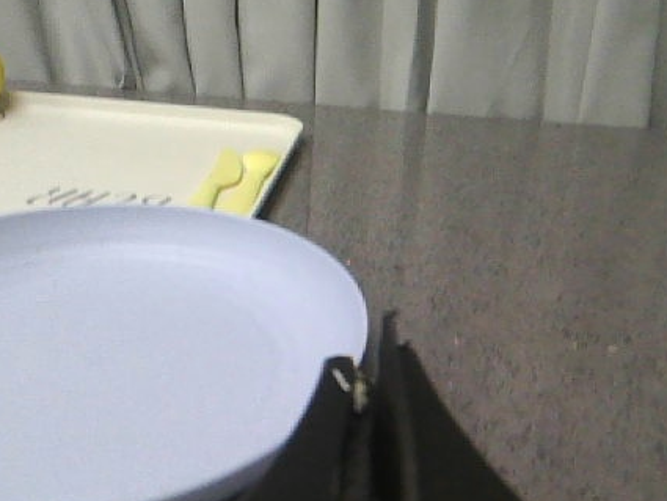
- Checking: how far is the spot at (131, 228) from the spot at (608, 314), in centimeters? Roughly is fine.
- 25 centimeters
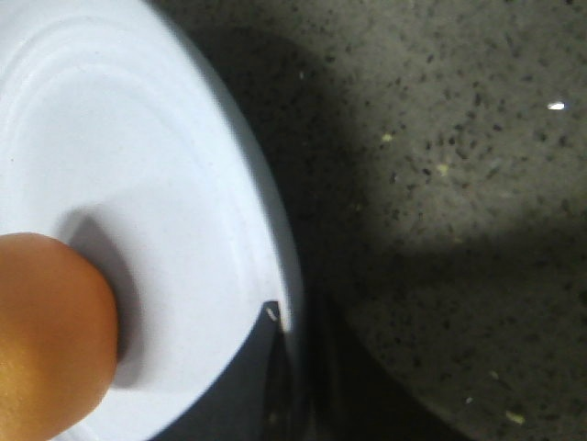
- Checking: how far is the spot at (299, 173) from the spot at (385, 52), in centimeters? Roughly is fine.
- 4 centimeters
